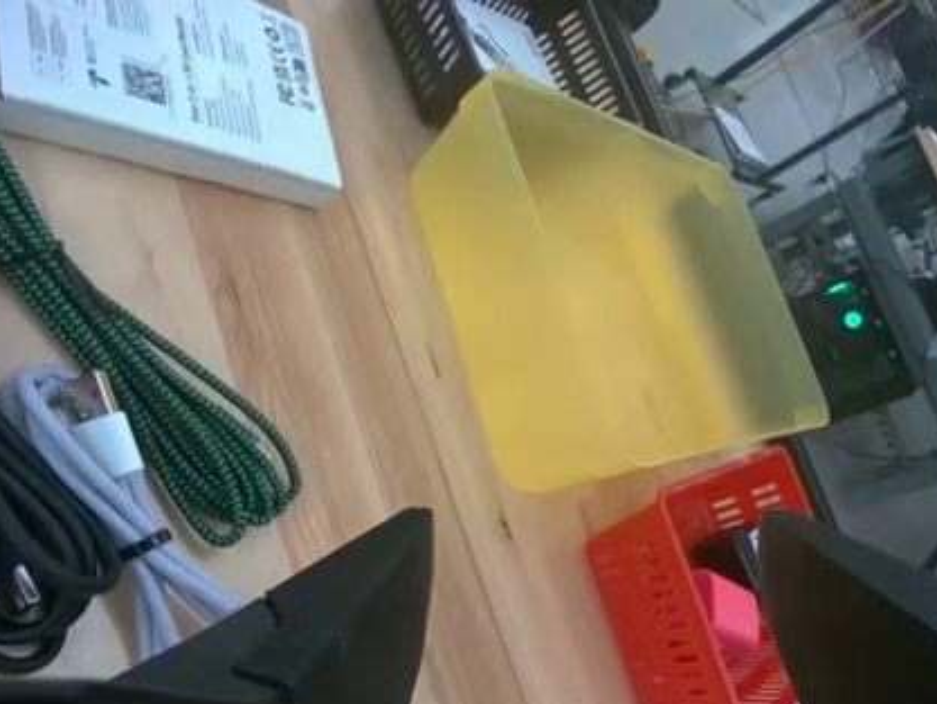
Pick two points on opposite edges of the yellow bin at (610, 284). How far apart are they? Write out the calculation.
Physical size ≈ 21.4 cm
Opposite edges: (549, 88), (669, 461)
Apparent size = √((669 − 549)² + (461 − 88)²) = 392 px
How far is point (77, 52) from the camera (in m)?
0.23
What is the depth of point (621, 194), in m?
0.47
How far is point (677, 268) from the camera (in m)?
0.51
